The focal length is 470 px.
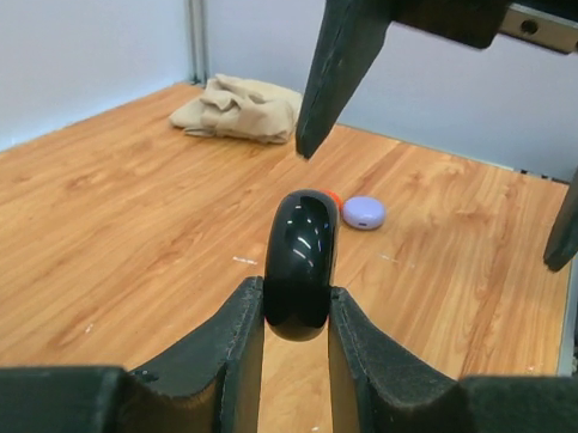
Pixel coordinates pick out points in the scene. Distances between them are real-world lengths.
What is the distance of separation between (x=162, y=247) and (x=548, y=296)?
1.281 ft

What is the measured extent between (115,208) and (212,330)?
0.478 metres

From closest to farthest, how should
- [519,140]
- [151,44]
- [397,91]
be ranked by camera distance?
[519,140], [397,91], [151,44]

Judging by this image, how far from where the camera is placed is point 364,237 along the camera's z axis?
0.516 meters

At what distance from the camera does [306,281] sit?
0.131m

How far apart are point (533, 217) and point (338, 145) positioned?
0.289m

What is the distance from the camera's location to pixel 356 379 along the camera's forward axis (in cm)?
7.5

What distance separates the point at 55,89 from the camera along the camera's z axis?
0.723 meters

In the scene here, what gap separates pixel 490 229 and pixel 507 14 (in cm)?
41.5

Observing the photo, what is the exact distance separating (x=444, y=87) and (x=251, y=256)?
472 mm

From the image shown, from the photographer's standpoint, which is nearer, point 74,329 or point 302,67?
point 74,329

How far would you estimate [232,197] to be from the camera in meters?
0.573

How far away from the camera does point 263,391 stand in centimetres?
34.5

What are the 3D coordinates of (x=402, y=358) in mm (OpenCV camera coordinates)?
(21, 27, 86)

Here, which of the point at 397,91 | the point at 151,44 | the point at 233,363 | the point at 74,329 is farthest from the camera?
the point at 151,44

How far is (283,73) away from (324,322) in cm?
82.0

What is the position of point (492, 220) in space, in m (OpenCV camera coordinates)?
(0.245, 0.005, 0.557)

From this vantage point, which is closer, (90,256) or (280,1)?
(90,256)

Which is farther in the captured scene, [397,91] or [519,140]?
[397,91]

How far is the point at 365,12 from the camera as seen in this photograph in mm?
145

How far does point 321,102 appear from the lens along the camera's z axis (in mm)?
142

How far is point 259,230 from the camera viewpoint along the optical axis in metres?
0.518

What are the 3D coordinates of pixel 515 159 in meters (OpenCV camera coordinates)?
(0.367, -0.092, 0.752)
